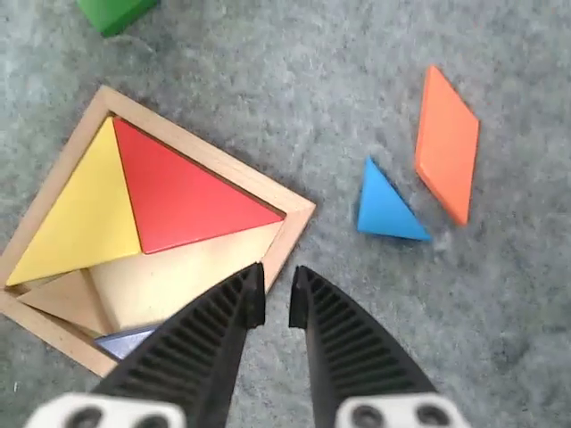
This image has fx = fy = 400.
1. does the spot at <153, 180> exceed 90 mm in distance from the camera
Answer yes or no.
yes
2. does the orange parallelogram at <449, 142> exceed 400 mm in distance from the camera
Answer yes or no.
no
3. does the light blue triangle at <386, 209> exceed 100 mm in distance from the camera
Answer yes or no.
yes
